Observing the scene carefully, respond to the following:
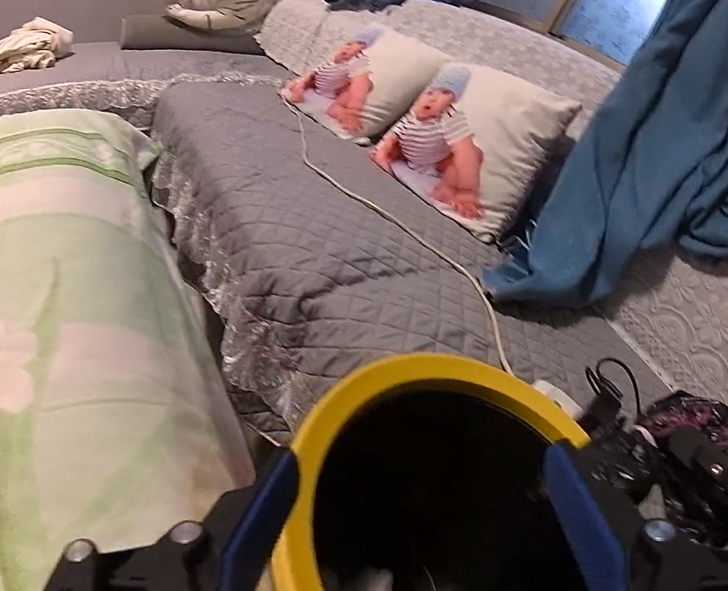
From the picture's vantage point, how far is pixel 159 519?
13.6 centimetres

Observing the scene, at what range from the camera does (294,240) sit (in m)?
0.558

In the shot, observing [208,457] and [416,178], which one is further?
[416,178]

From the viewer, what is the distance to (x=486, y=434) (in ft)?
1.008

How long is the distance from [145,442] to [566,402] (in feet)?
1.464

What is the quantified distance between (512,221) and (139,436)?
2.651 ft

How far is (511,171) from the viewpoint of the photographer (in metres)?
0.781

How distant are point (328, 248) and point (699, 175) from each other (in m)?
0.742

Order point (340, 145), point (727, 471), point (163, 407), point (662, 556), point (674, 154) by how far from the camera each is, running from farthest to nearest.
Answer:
1. point (340, 145)
2. point (674, 154)
3. point (163, 407)
4. point (727, 471)
5. point (662, 556)

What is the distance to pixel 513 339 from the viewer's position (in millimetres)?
547

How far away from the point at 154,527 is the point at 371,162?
0.907 meters

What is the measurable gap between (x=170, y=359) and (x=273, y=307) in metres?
0.301

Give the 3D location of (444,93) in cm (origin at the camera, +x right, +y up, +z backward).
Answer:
(17.4, 49.0, -87.9)

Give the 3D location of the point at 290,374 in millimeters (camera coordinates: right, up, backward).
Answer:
(-102, -106, -547)

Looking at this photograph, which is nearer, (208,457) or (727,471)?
(727,471)

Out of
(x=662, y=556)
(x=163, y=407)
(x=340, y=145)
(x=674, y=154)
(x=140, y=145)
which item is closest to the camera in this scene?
(x=662, y=556)

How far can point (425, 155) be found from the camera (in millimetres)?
858

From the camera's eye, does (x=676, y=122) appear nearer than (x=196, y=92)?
Yes

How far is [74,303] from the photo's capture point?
0.199 m

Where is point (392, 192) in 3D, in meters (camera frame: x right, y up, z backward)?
(0.054, 0.214, -0.821)

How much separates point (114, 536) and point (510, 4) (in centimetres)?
195.7

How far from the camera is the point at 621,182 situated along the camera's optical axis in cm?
70.3

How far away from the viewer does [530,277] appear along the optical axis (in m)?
0.580
